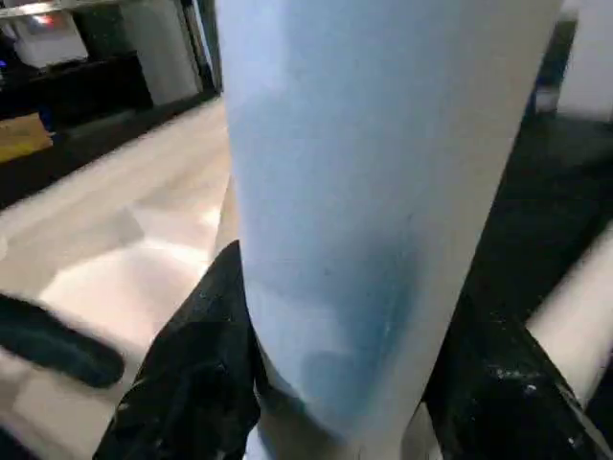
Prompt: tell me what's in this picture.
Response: a blurry close-up of a pale, bluish-white tapered object between two black gripper fingers, with a pale surface and dark areas behind it.

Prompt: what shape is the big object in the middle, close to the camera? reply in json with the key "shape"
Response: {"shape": "roughly cylindrical, narrowing toward the bottom"}

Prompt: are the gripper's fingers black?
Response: yes, the gripper's fingers are black.

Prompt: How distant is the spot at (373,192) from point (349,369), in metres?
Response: 0.034

